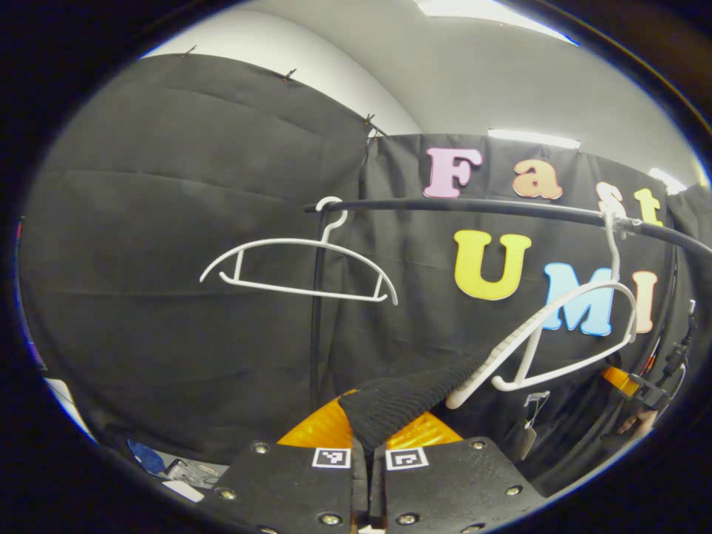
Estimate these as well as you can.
the spot at pixel x=205, y=397 further than 0.4 meters from cam
Reply YES or NO. -> YES
Where along the depth axis is the spot at pixel x=482, y=300, counting from the camera? A rough figure will do. Answer in a sentence. -> I'd estimate 0.87 meters.
Which of these two is further from the camera: the spot at pixel x=446, y=360, the spot at pixel x=345, y=357? Answer in a sentence. -> I'd go with the spot at pixel x=345, y=357.
